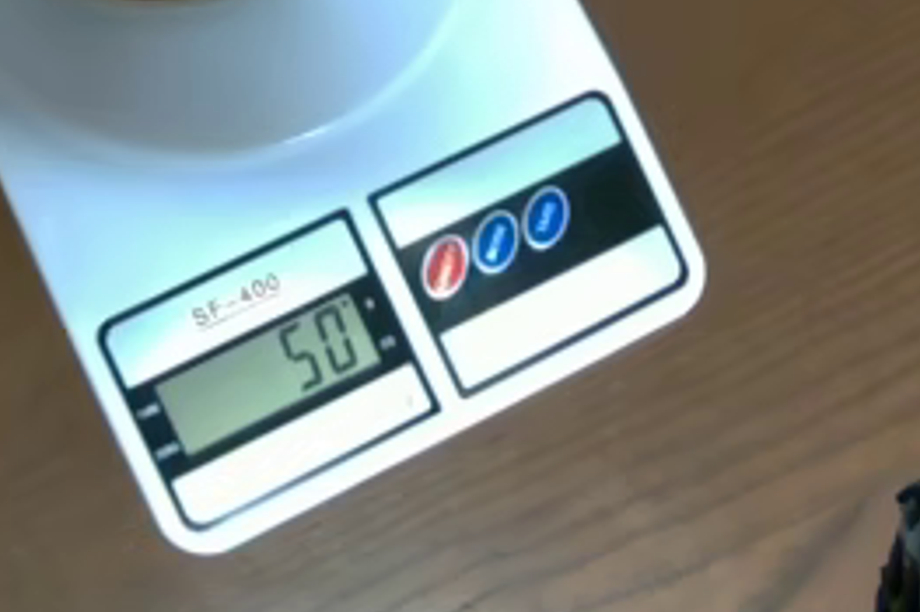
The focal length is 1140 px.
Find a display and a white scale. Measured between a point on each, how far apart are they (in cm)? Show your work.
Display: pixel (302, 354), depth ≈ 27.9 cm
White scale: pixel (334, 285), depth ≈ 28.1 cm
Difference in the image plane ≈ 1.9 cm
Depth difference = 28.1 − 27.9 = 0.2 cm
Total distance = √(difference in the image plane² + depth difference²) = √(1.9² + 0.2²) = 1.9 cm
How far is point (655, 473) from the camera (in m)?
0.298
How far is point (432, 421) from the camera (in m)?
0.282
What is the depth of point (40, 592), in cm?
28.0
